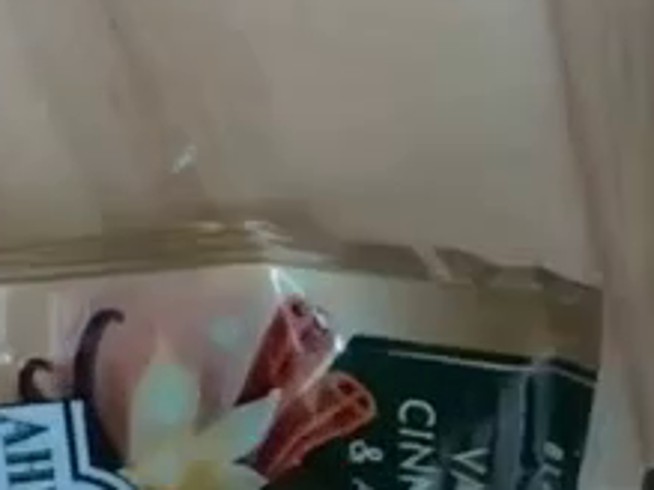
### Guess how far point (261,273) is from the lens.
0.097 metres

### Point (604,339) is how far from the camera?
0.101 metres

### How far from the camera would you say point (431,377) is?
0.100 metres

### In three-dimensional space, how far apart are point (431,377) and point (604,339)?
0.019 metres

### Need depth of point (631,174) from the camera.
0.095 metres

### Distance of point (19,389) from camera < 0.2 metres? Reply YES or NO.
YES

